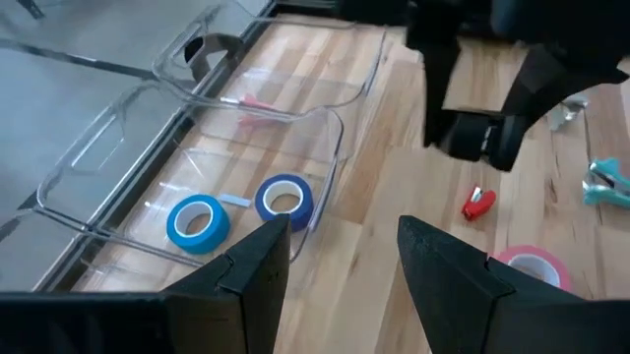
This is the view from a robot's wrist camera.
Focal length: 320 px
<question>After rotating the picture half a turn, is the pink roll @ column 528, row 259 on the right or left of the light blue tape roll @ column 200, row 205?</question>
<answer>Left</answer>
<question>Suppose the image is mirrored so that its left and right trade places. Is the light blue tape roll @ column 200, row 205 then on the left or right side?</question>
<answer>Right</answer>
